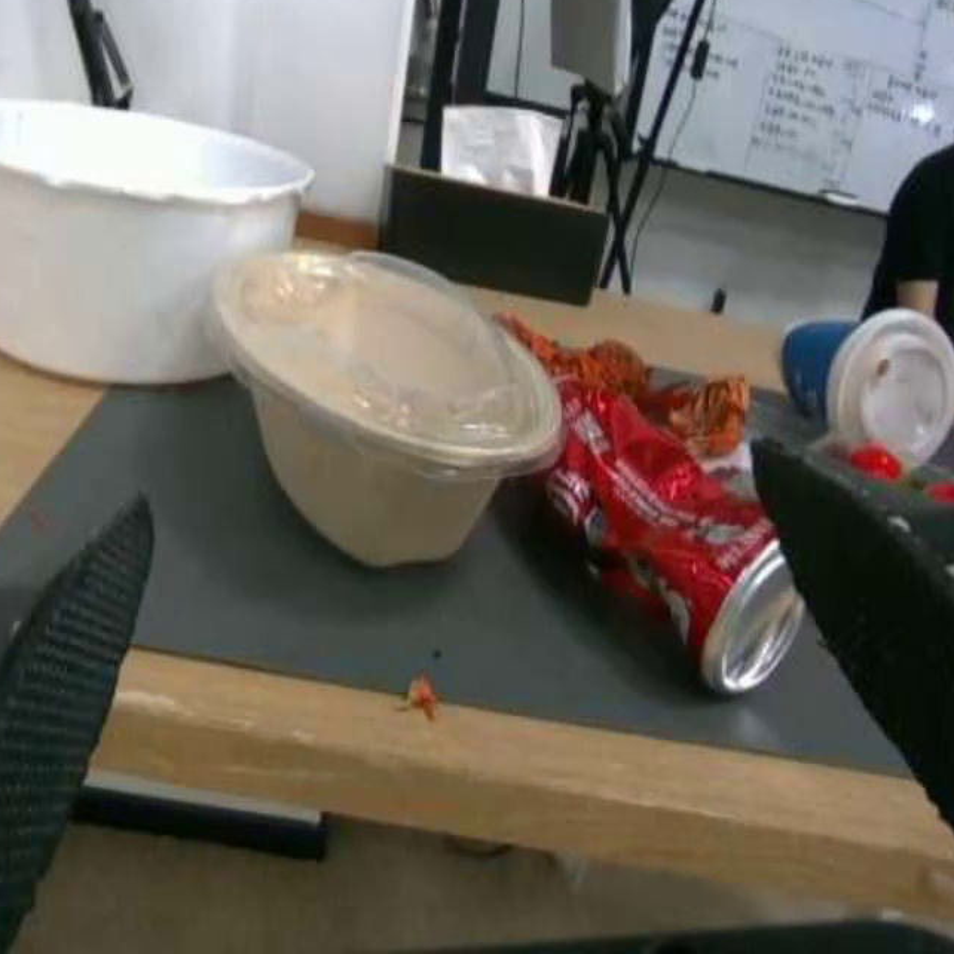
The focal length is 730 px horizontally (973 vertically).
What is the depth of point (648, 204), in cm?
282.3
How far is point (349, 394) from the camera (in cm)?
26.7
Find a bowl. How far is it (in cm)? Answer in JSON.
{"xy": [388, 403], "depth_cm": 26.8}
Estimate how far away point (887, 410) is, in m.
0.491
